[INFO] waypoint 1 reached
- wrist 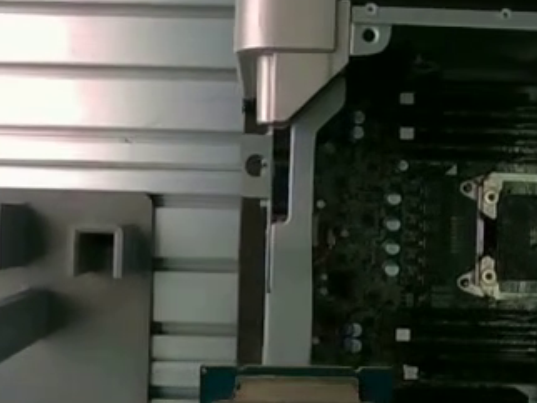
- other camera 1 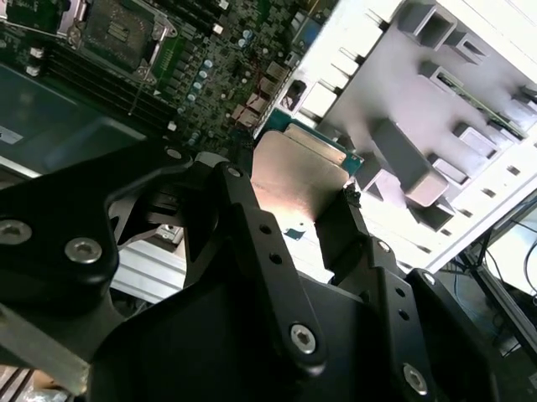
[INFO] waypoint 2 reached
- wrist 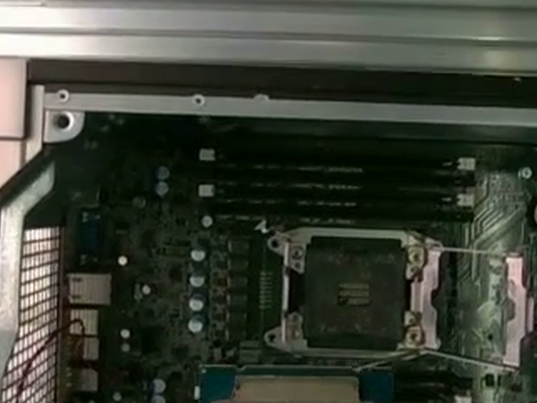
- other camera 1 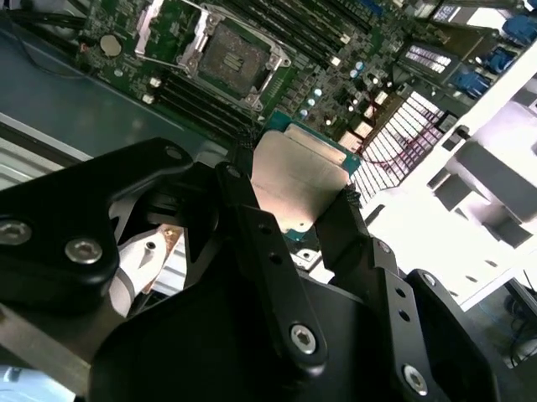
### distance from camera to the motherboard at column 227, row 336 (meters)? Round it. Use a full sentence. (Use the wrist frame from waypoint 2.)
The motherboard at column 227, row 336 is at a depth of 0.38 metres.

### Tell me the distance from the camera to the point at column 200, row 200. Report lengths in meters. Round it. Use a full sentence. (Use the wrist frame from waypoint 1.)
Looking through the camera, the point at column 200, row 200 is about 0.41 metres away.

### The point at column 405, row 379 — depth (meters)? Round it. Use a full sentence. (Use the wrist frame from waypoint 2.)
From where the picture was taken, the point at column 405, row 379 is about 0.39 metres away.

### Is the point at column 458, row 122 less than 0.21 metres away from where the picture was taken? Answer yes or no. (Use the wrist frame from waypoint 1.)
No.

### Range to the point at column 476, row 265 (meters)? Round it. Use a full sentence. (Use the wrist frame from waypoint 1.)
Judging by eye, the point at column 476, row 265 is 0.39 metres from the camera.

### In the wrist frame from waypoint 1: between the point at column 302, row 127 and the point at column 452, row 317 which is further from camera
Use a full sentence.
Of the point at column 302, row 127 and the point at column 452, row 317, the one with the larger depth is the point at column 452, row 317.

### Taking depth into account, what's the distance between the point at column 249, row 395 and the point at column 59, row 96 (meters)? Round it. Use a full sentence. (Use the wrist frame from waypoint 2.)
Between the point at column 249, row 395 and the point at column 59, row 96, the distance is 0.14 metres.

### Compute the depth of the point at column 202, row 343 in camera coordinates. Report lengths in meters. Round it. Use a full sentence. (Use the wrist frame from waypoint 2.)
The camera depth at the point at column 202, row 343 is 0.39 metres.

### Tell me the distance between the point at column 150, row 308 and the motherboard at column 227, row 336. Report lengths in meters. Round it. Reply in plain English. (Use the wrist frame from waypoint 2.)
Straight-line distance, the point at column 150, row 308 to the motherboard at column 227, row 336: 0.05 metres.

